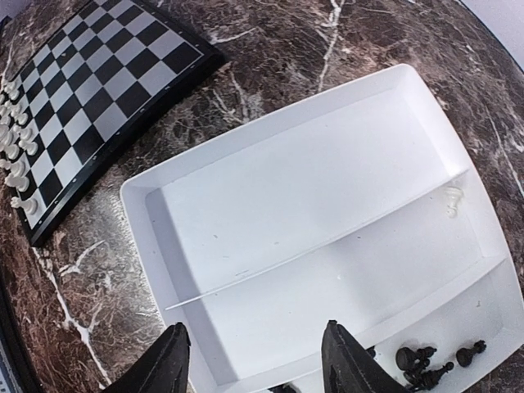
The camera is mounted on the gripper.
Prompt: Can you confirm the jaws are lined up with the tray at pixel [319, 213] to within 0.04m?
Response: no

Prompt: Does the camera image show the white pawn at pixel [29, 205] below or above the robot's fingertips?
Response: above

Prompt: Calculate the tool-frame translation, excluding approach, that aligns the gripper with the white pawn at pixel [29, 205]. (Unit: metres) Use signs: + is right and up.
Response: [-0.239, -0.020]

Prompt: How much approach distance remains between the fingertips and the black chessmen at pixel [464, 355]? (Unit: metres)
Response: 0.029

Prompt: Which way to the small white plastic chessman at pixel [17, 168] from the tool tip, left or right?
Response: left

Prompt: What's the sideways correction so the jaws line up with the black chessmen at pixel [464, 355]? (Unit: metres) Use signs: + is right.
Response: +0.178

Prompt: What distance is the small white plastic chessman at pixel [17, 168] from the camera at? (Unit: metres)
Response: 0.243

